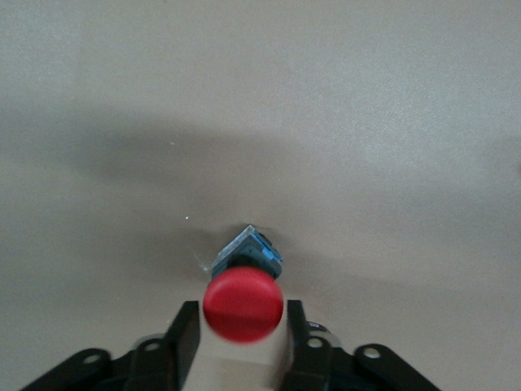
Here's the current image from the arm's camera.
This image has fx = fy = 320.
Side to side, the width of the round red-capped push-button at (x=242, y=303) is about 3.7 cm.
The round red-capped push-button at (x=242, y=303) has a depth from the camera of 14.5 cm.
